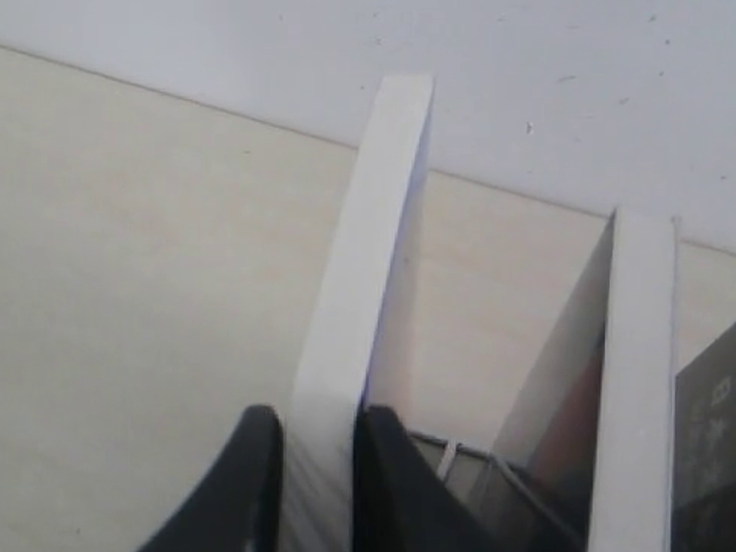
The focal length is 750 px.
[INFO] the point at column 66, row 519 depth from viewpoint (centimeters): 31
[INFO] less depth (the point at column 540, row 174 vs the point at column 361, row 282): point at column 361, row 282
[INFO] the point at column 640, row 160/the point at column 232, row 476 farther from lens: point at column 640, row 160
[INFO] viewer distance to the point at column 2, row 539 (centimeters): 31
